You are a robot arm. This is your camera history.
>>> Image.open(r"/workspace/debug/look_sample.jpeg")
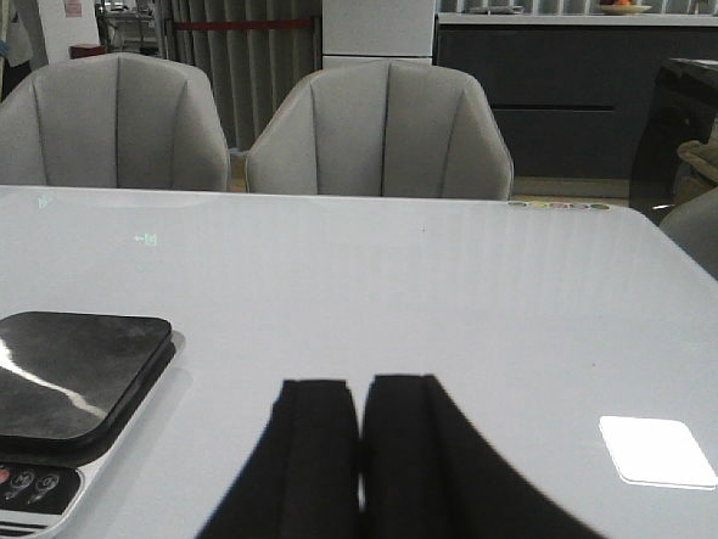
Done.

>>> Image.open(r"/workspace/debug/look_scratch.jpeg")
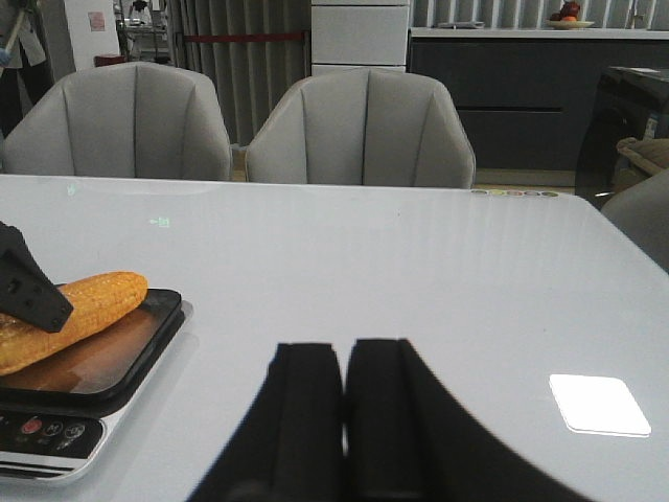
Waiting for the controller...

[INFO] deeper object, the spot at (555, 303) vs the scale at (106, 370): the spot at (555, 303)
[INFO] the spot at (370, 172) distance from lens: 46.0 in
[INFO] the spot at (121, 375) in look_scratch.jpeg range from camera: 14.0 in
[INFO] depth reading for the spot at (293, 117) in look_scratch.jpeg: 44.7 in
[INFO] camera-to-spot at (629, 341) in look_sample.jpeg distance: 20.4 in
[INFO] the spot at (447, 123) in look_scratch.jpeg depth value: 41.3 in
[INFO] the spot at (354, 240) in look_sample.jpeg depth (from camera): 28.5 in
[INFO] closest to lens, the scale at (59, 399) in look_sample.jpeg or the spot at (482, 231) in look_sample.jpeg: the scale at (59, 399) in look_sample.jpeg
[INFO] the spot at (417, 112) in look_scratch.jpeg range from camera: 43.6 in
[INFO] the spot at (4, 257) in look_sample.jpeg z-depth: 26.3 in
